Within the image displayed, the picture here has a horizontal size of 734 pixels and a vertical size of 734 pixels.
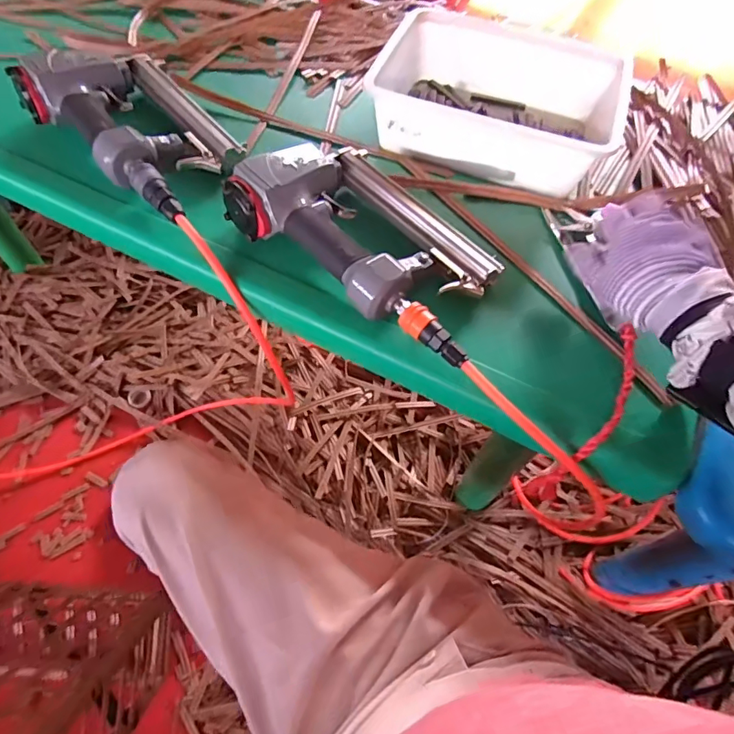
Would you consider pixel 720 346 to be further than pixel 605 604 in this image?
No

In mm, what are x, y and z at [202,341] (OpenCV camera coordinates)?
(-330, -50, 948)

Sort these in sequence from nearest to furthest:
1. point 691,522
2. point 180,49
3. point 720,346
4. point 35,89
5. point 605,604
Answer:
point 720,346
point 691,522
point 35,89
point 180,49
point 605,604

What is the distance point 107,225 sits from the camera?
1.639 feet

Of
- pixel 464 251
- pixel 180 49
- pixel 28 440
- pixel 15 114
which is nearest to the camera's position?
pixel 464 251

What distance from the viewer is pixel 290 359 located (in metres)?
0.931

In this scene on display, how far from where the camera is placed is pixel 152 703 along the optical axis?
65.0 cm

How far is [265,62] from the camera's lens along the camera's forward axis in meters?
0.649

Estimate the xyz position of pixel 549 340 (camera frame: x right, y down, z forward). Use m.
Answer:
(0.174, -0.025, 0.458)

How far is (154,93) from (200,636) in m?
0.576

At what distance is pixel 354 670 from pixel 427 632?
0.205ft

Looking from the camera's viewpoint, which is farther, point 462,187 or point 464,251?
point 462,187

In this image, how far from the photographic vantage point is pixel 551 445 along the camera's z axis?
0.388 metres

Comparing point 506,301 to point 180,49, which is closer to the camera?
point 506,301

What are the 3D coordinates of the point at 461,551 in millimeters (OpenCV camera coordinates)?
(153, 300, 778)

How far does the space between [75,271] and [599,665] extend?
1210 millimetres

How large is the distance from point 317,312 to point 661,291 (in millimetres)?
287

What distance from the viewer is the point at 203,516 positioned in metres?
0.388

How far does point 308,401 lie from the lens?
897 mm

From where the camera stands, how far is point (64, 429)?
2.860ft

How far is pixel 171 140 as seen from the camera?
0.511 metres

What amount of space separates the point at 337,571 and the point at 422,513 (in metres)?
0.440

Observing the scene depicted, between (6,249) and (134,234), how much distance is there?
65.2 centimetres
